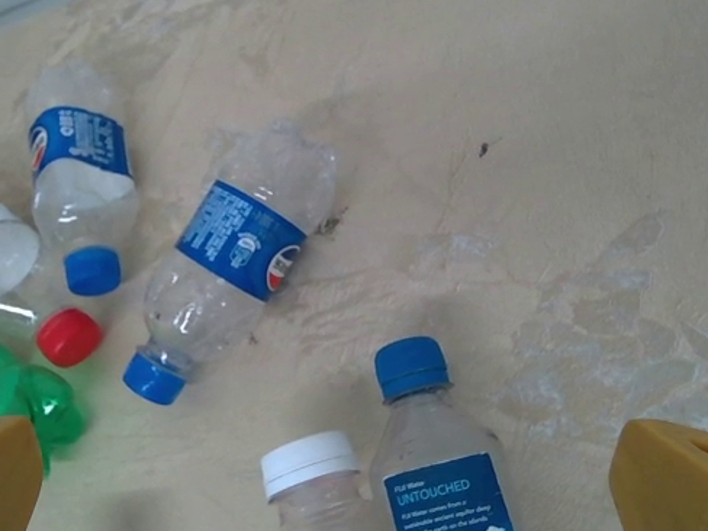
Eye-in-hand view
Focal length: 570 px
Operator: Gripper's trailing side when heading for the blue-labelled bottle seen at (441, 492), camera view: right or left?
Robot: left
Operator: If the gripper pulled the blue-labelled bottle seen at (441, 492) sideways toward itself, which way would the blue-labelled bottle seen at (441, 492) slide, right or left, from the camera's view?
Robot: left
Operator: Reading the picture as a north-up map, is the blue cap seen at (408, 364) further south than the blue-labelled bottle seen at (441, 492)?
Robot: no
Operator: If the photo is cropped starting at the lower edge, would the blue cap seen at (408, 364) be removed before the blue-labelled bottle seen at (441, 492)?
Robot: no
